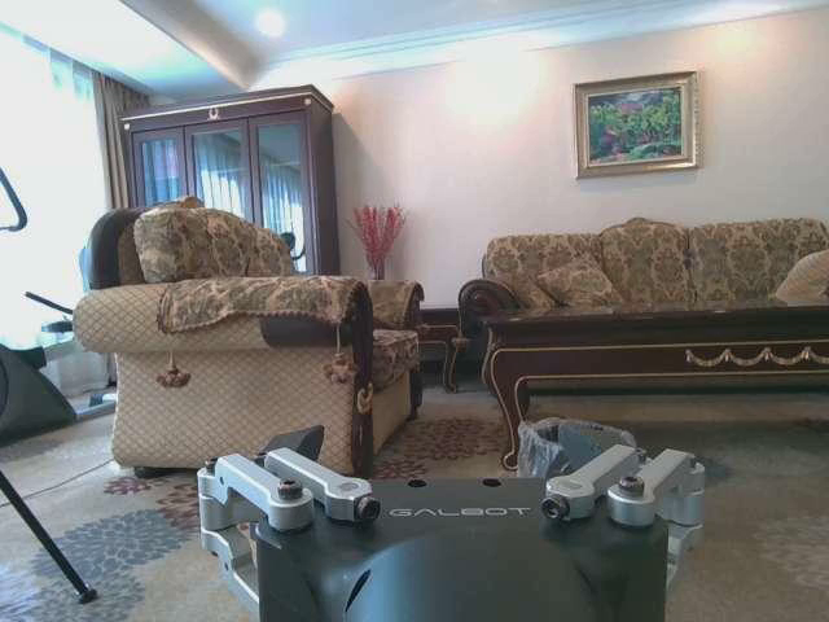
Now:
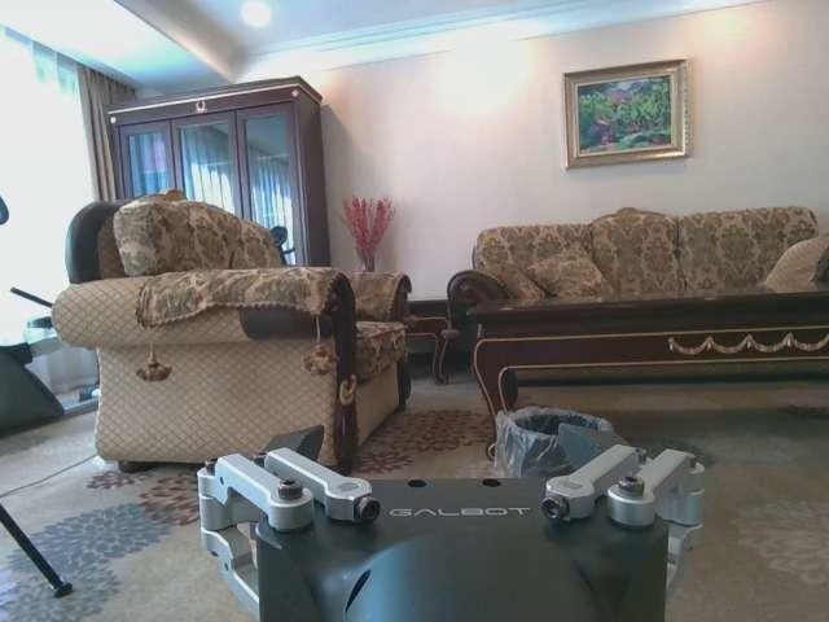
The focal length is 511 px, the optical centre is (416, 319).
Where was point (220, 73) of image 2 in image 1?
[234, 81]
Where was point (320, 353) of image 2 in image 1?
[340, 361]
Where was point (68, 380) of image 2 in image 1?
[78, 384]
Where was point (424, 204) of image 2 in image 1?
[434, 212]
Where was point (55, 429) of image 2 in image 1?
[68, 434]
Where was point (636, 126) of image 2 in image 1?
[646, 137]
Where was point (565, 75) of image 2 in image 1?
[575, 86]
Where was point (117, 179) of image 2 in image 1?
[129, 186]
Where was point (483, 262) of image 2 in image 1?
[494, 271]
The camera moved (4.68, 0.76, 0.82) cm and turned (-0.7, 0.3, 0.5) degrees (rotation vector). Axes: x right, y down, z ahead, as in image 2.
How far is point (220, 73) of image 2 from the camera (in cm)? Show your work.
Same point in image 1: (234, 81)
Lens distortion: small
With the camera's turn undone = (234, 81) rotated by (0.7, -0.3, -0.5) degrees = (228, 75)
Shift in x = 228 - 220 = 8 px, too small to triangulate
Depth ≈ 367.8 cm
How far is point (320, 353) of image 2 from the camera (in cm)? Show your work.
Same point in image 1: (340, 361)
Lens distortion: small
With the camera's turn undone = (340, 361) rotated by (0.7, -0.3, -0.5) degrees = (338, 355)
Shift in x = 338 - 320 = 18 px
Pixels from centre = 338 - 416 = -78 px
Depth = (focal length * move right - pixels from centre * move ahead) / shift = (511 * 4.68 - (-78) * 0.82) / 18 = (2391.48 - (-63.96)) / 18 = 2455.44 / 18 = 136.4 cm
